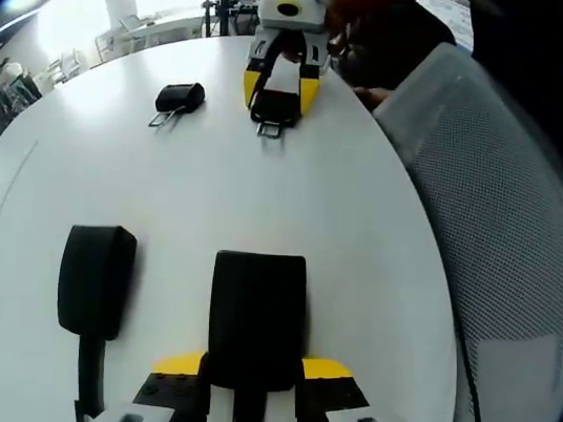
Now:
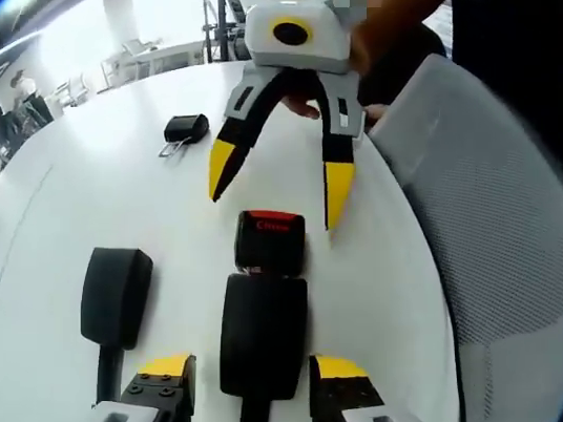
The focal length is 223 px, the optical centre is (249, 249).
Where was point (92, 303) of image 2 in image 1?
[71, 288]
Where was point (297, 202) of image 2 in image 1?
[298, 178]
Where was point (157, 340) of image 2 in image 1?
[140, 328]
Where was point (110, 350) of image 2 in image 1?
[91, 340]
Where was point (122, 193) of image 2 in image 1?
[107, 166]
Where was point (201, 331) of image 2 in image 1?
[189, 318]
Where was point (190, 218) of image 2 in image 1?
[179, 192]
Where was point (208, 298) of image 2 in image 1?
[197, 282]
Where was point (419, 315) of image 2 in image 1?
[422, 307]
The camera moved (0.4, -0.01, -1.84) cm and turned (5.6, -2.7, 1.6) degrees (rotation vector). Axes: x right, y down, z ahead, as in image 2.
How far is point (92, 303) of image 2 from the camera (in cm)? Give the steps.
Match in image 1: (71, 288)
Lens distortion: too large to triangulate
Estimated depth ~ 13.3 cm
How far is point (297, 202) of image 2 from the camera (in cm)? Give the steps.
Match in image 1: (298, 178)
Lens distortion: small
With the camera's turn undone = (298, 178) rotated by (-5.6, 2.7, -1.6) degrees = (306, 199)
Shift in x = 306 - 297 = 9 px, too small to triangulate
Estimated depth ~ 20.1 cm
